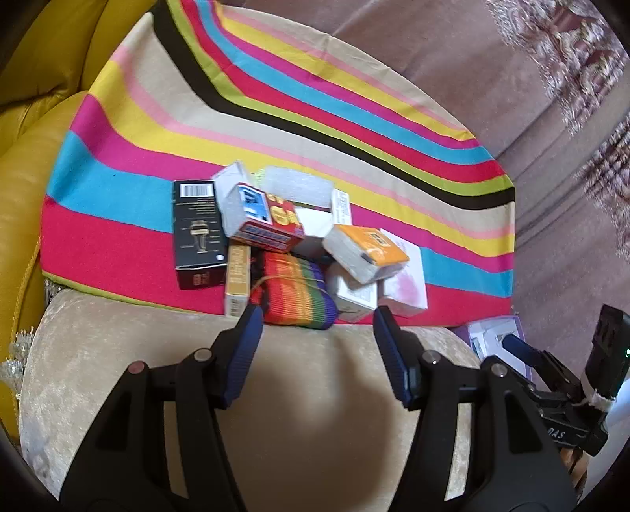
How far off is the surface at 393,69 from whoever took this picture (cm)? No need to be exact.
Around 51 cm.
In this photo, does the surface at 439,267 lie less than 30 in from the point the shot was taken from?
Yes.
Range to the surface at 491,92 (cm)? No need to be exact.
Around 48 cm.
